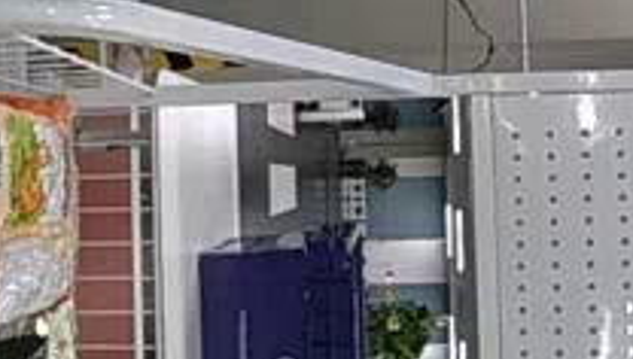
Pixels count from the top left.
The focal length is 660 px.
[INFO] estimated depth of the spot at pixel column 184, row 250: 129.5 cm
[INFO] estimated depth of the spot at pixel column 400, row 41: 214.4 cm
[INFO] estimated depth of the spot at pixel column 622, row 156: 47.6 cm
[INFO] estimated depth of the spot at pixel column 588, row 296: 47.8 cm
